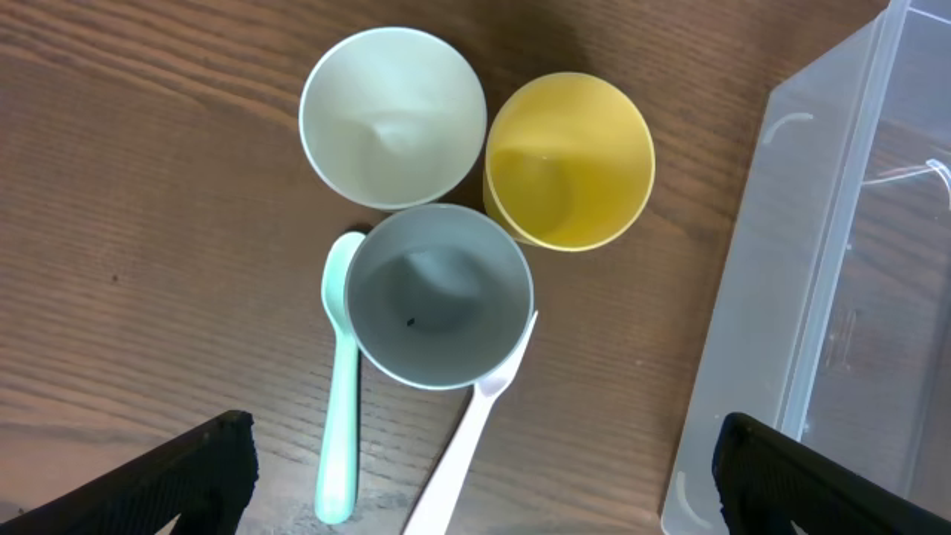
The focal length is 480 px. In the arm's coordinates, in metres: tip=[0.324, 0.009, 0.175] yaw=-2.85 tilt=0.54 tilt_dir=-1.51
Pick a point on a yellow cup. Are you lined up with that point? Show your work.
Yellow cup: at (569, 149)
Spot straight below the gripper: (437, 358)
Gap right in the image ~ 0.075 m
Gap up in the image ~ 0.113 m
Image right, in the arm's axes = (cos(yaw), sin(yaw)) = (cos(-2.85), sin(-2.85)) = (-0.958, -0.287)
Image up, in the arm's axes = (-sin(yaw), cos(yaw)) = (0.287, -0.958)
Move = gap right * image right + gap up * image up = 0.075 * (-0.958, -0.287) + 0.113 * (0.287, -0.958) = (-0.039, -0.130) m
Target = tip + move = (0.324, 0.009) + (-0.039, -0.130) = (0.285, -0.121) m
Length of the move = sqrt((-0.039)**2 + (-0.130)**2) = 0.136 m
Lined up (within 0.02 m)? 0.136 >= 0.02, so no
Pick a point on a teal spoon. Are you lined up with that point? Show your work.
Teal spoon: at (335, 497)
Spot straight below the gripper: (437, 358)
Gap right in the image ~ -0.052 m
Gap up in the image ~ -0.083 m
Image right, in the arm's axes = (cos(yaw), sin(yaw)) = (cos(-2.85), sin(-2.85)) = (-0.958, -0.287)
Image up, in the arm's axes = (-sin(yaw), cos(yaw)) = (0.287, -0.958)
Move = gap right * image right + gap up * image up = -0.052 * (-0.958, -0.287) + (-0.083) * (0.287, -0.958) = (0.026, 0.094) m
Target = tip + move = (0.324, 0.009) + (0.026, 0.094) = (0.350, 0.103) m
Length of the move = sqrt(0.026**2 + 0.094**2) = 0.098 m
Lined up (within 0.02 m)? 0.098 >= 0.02, so no
